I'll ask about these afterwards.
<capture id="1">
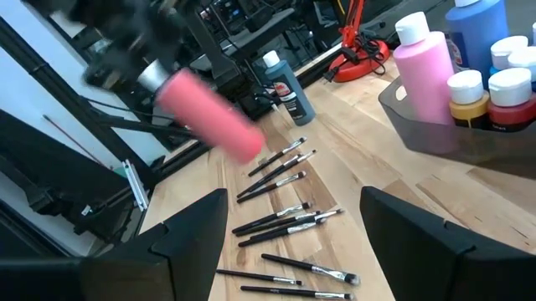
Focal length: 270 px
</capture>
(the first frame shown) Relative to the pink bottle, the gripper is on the left.
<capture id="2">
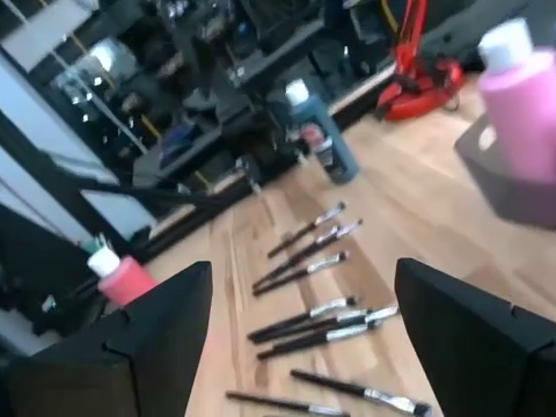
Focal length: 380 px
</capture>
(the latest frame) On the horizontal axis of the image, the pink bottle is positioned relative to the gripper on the left.
